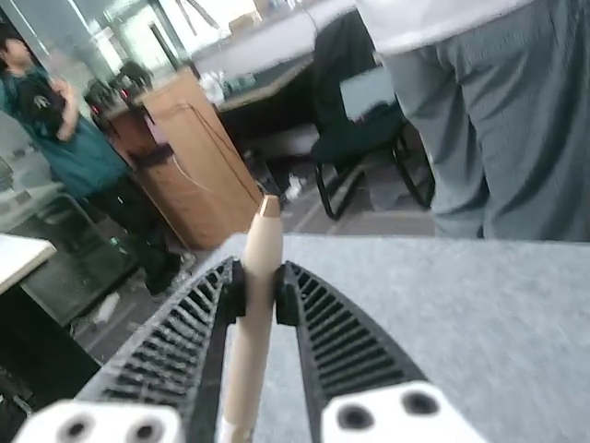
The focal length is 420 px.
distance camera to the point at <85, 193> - 1.85 metres.
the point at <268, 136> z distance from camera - 2.34 metres.
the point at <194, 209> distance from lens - 2.04 metres.
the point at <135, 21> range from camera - 2.53 metres.
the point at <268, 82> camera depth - 1.91 metres.
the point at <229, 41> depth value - 2.30 metres.
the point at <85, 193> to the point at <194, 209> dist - 0.48 metres.
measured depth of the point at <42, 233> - 2.17 metres.
